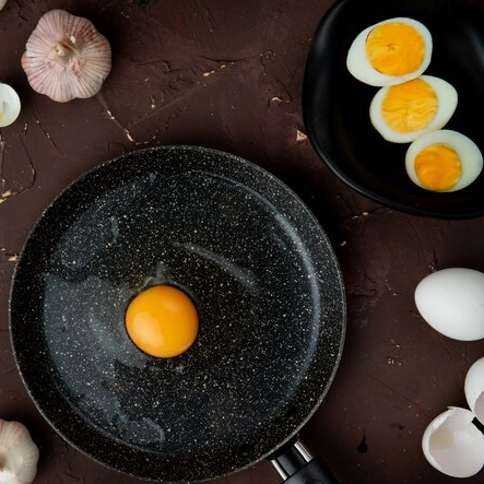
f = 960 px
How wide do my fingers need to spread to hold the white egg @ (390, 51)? 3.9 cm
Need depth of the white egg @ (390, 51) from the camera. 57.8 cm
